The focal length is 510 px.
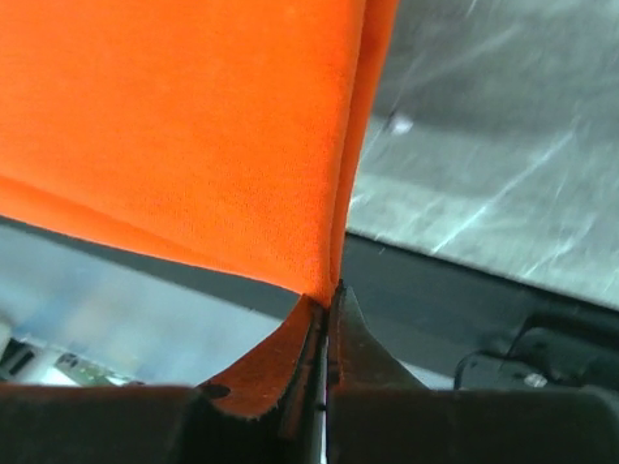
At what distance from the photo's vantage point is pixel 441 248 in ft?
0.75

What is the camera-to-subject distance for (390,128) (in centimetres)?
18.6

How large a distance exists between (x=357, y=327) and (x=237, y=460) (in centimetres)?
6.2

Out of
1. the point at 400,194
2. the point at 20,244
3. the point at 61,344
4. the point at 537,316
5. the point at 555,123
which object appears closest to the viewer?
the point at 555,123

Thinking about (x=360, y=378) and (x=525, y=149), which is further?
(x=525, y=149)

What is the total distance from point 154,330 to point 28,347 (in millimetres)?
478

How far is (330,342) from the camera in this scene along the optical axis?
100 millimetres

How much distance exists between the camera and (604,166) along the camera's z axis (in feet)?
0.52

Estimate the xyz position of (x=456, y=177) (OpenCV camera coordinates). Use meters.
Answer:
(0.056, -0.021, 0.191)

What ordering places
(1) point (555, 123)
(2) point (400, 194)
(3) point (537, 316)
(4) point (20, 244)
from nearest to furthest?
(1) point (555, 123) < (2) point (400, 194) < (3) point (537, 316) < (4) point (20, 244)

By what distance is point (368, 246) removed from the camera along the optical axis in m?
0.25

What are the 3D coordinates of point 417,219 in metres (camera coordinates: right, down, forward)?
(0.047, -0.005, 0.220)

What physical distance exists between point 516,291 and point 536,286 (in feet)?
0.04

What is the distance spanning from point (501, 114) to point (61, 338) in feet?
2.30

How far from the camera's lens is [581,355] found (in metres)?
0.23

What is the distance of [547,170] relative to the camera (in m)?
0.17

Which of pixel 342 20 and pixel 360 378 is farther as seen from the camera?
pixel 342 20

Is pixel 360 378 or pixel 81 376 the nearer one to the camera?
pixel 360 378

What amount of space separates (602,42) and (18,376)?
939 mm

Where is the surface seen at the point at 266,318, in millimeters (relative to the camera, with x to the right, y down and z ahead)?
(-30, 61, 364)

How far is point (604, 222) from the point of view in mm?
178

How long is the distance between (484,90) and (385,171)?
57mm

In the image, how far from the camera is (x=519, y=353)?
0.26 meters
